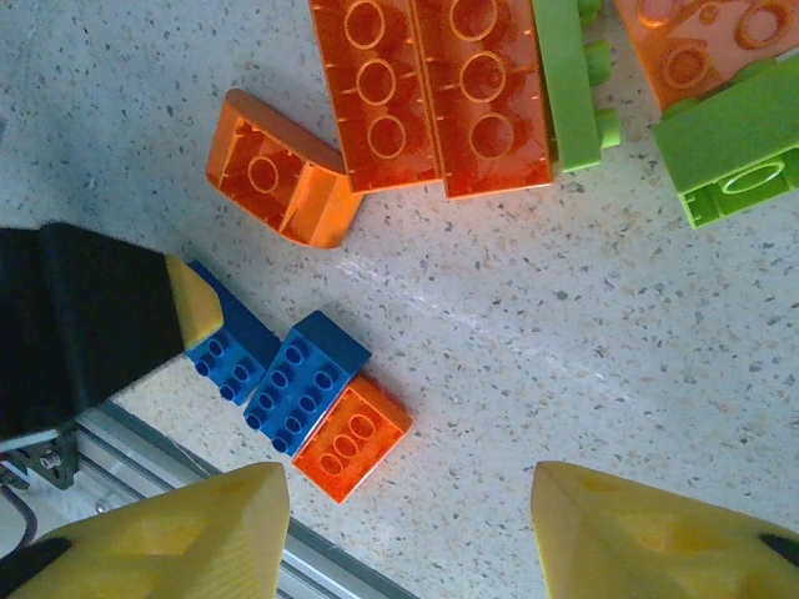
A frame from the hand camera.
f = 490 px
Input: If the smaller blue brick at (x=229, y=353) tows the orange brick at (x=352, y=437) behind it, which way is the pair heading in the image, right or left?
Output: left
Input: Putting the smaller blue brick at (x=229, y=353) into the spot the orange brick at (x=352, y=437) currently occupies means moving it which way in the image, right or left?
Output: right
